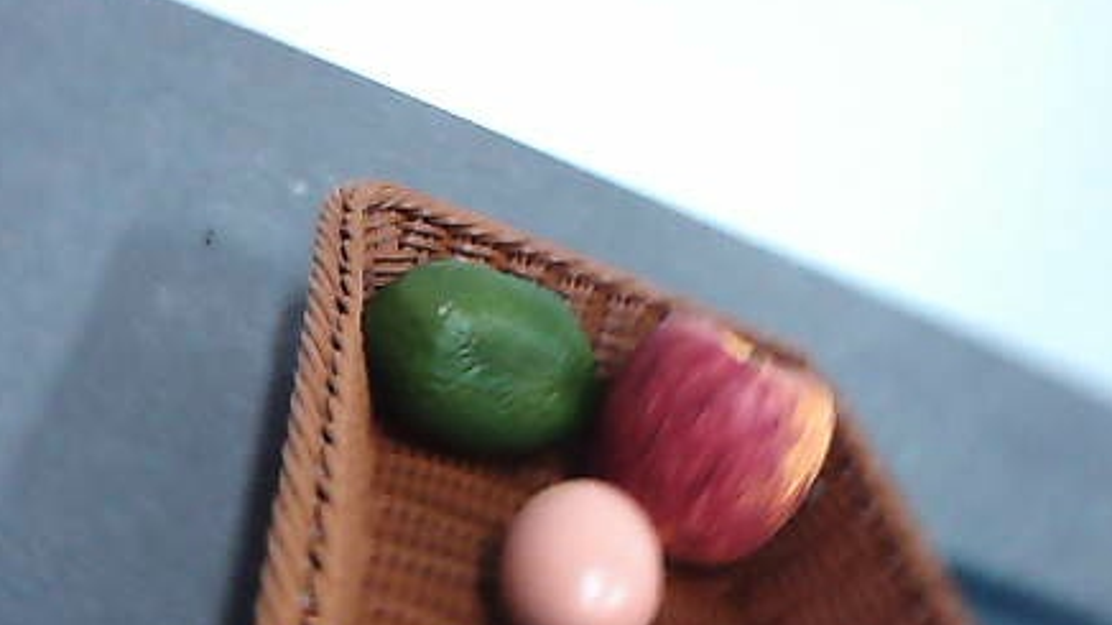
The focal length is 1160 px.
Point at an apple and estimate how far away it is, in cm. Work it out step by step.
Pixel: (715, 437)
Edge pixels: (608, 397), (805, 499)
Size in pixels = sqrt((805 - 608)^2 + (499 - 397)^2) = 222 px
Physical size: about 6.8 cm
Distance = focal length * physical size / size in pixels = 1160 * 6.8 / 222 = 35.5 cm
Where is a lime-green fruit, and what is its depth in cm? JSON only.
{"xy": [480, 353], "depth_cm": 34.7}
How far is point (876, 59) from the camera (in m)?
0.716
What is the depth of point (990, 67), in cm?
72.0
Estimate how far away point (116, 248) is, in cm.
41.4
